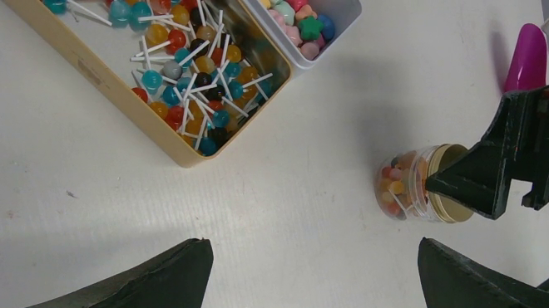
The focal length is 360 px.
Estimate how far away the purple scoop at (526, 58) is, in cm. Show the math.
Physical span ≈ 5.2 cm
Endpoints: (512, 57), (546, 60)
Span in pixels = sqrt((546 - 512)^2 + (60 - 57)^2) = 34 px
Depth = focal length * physical span / span in pixels = 360 * 5.2 / 34 = 55.1 cm
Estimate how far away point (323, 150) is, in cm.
37.1
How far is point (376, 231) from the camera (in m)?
0.407
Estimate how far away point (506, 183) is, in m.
0.286
